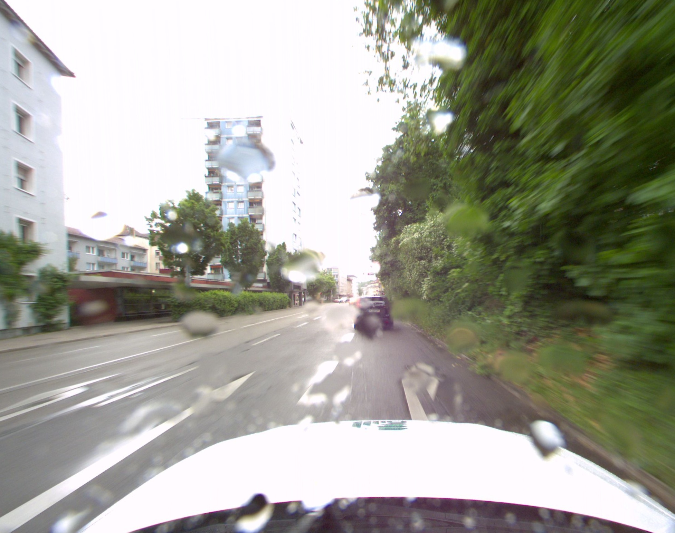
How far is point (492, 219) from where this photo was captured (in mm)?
5748

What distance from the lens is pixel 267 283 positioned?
5948 cm

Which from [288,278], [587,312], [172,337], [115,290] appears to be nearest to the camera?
[587,312]

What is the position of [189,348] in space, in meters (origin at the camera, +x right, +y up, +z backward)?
(-4.46, -2.53, -10.71)

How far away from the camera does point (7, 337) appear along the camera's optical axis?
17.3 meters

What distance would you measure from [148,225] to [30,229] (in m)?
7.77

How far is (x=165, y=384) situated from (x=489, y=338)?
6.61m

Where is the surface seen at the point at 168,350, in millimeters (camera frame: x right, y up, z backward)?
(-4999, -2518, -10566)

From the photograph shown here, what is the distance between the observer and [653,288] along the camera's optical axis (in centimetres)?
290

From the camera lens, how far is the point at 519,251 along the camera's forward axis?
538 centimetres

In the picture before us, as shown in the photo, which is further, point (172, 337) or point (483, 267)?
point (172, 337)

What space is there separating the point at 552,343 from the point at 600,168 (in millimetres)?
3166

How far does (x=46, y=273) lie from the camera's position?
20.1m

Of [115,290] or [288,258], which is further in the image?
[288,258]

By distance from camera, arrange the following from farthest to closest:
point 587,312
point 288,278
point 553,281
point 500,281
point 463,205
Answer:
point 288,278 → point 463,205 → point 500,281 → point 553,281 → point 587,312

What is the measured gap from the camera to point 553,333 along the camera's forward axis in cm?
514

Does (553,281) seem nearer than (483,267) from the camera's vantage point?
Yes

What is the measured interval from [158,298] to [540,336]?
102 ft

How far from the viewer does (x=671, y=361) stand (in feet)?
9.15

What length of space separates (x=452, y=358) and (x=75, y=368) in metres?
8.77

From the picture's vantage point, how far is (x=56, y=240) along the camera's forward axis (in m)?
21.3

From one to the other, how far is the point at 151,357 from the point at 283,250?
4545 centimetres

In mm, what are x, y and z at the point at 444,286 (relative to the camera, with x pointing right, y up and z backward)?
(4169, -777, -12503)
